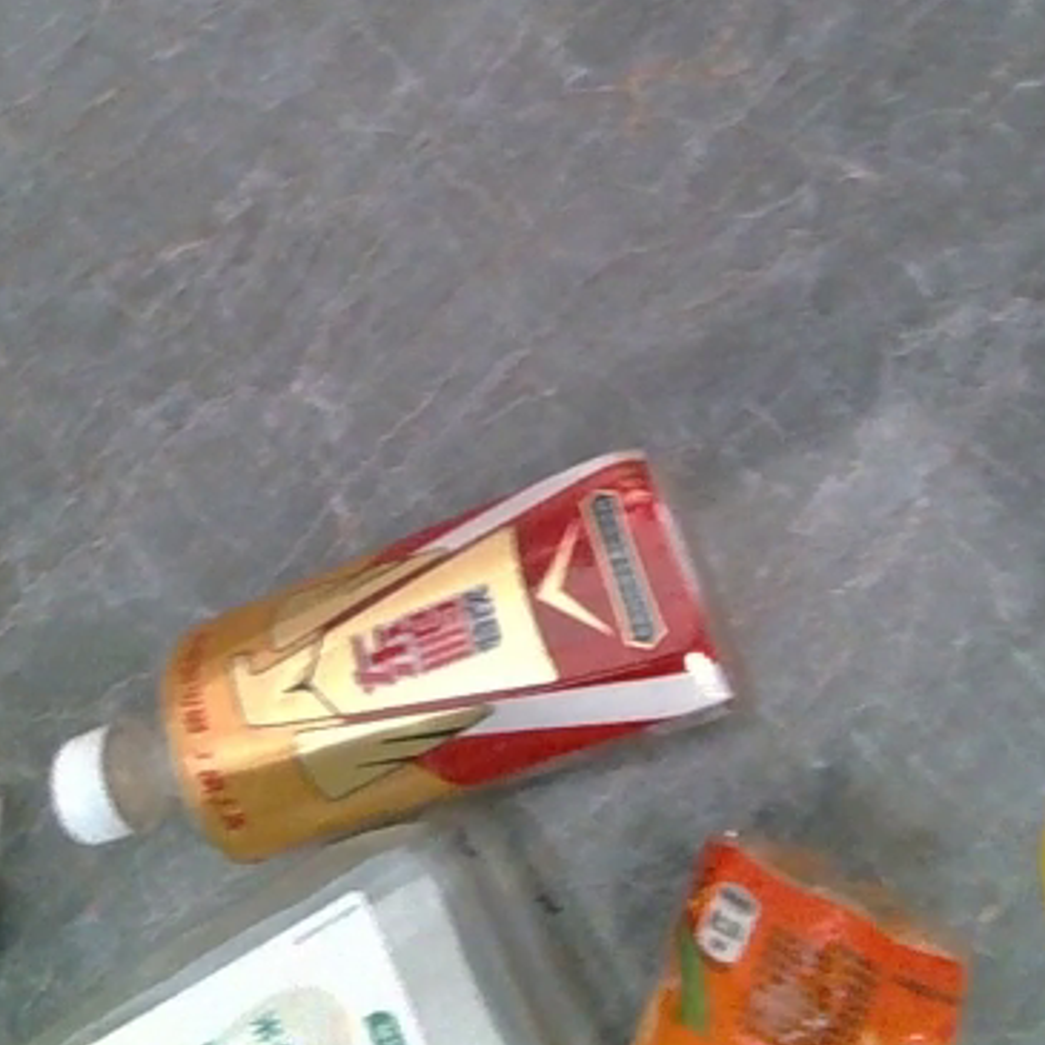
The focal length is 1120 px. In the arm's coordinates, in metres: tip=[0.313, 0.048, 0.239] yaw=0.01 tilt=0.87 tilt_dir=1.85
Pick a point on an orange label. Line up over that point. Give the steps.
Orange label: at (783, 989)
Where the gripper would land: (745, 815)
Gap right in the image ≈ 0.011 m
Gap up in the image ≈ -0.033 m
Image right, in the arm's axes = (cos(yaw), sin(yaw)) = (cos(0.01), sin(0.01)) = (1.000, 0.010)
Image up, in the arm's axes = (-sin(yaw), cos(yaw)) = (-0.010, 1.000)
Move = gap right × image right + gap up × image up = 0.011 × (1.000, 0.010) + (-0.033) × (-0.010, 1.000) = (0.011, -0.033) m
New position = tip + move = (0.313, 0.048) + (0.011, -0.033) = (0.324, 0.015) m
Distance to move = √(0.011² + (-0.033)²) = 0.035 m
Lined up already (within 0.02 m)? 0.035 ≥ 0.02, so no
